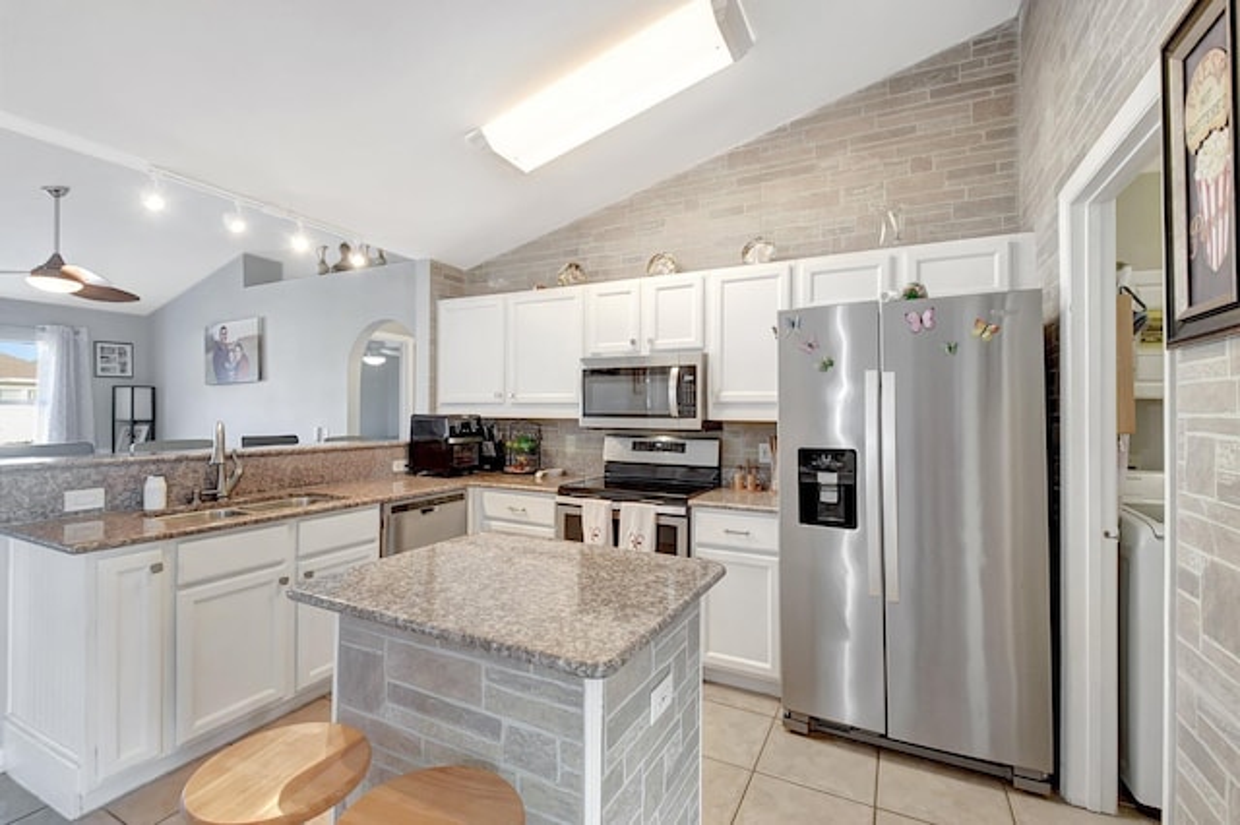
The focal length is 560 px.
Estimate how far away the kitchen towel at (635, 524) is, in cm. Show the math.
Opposite edges: (637, 502), (637, 552)
Actual span ≈ 25.8 cm
Span in pixels = 552 − 502 = 50 px
Depth = focal length × actual span ÷ span in pixels = 560 × 25.8 ÷ 50 = 289.0 cm
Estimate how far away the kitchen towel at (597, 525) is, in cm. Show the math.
Opposite edges: (597, 499), (597, 545)
Actual span ≈ 25.0 cm
Span in pixels = 545 − 499 = 46 px
Depth = focal length × actual span ÷ span in pixels = 560 × 25.0 ÷ 46 = 304.3 cm
